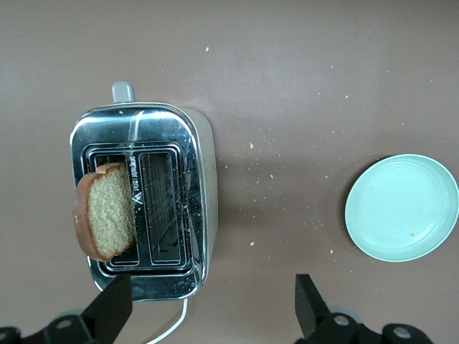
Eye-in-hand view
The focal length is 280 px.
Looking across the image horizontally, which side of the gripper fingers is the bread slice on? Left
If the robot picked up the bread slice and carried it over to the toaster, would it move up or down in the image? Up
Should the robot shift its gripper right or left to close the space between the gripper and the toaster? Left
